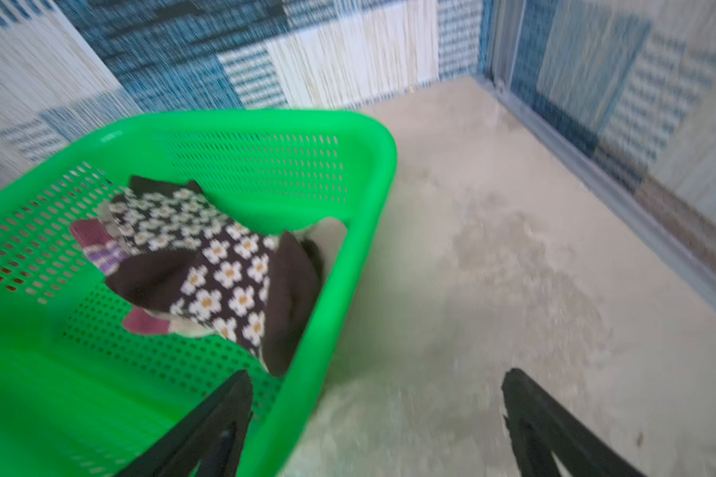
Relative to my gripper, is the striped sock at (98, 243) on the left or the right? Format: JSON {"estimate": "left"}
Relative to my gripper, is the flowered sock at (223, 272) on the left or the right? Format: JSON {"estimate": "left"}
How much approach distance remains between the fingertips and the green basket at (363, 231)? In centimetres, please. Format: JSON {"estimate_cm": 7.7}
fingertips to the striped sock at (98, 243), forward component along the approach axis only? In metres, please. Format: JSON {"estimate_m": 0.174}
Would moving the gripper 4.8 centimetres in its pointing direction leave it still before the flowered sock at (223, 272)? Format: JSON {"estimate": true}
